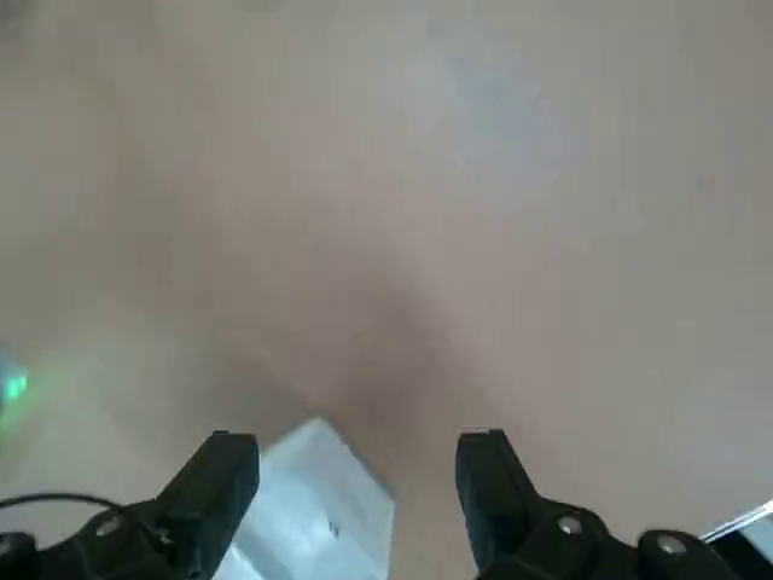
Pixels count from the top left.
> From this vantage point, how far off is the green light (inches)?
21.4 inches
